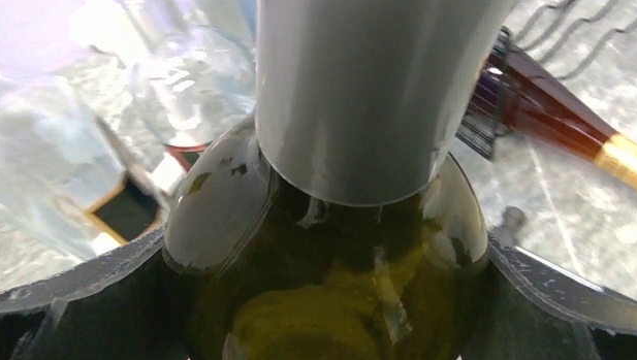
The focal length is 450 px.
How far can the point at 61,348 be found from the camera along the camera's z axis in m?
0.069

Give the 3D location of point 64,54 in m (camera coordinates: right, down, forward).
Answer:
(-0.332, -0.166, 0.601)

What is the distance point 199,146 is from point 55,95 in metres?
0.101

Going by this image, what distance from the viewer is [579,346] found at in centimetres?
6.1

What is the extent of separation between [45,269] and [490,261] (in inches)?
17.42

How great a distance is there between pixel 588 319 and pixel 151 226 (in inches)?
11.23

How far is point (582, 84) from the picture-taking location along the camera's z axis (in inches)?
16.48

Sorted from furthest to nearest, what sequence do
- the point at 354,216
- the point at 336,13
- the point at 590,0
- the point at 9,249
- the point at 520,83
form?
1. the point at 590,0
2. the point at 9,249
3. the point at 520,83
4. the point at 354,216
5. the point at 336,13

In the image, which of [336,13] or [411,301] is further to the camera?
[411,301]

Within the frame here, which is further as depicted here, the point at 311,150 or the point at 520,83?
the point at 520,83

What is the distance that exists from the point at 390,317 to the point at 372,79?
0.155 ft

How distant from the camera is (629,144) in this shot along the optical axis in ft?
1.028

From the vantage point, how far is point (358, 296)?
0.273 ft

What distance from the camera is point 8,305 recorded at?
71 mm

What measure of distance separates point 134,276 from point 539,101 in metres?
0.347

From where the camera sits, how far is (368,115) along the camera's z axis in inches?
2.53

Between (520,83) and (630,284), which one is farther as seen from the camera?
(520,83)

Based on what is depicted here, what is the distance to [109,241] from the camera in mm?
293

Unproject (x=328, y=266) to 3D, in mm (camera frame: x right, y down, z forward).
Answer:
(2, 16, 82)

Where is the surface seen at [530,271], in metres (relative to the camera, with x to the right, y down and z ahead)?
(0.045, 0.019, 0.091)

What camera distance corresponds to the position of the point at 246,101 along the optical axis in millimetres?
326

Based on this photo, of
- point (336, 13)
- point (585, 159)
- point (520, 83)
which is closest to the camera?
point (336, 13)

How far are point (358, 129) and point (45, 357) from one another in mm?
55
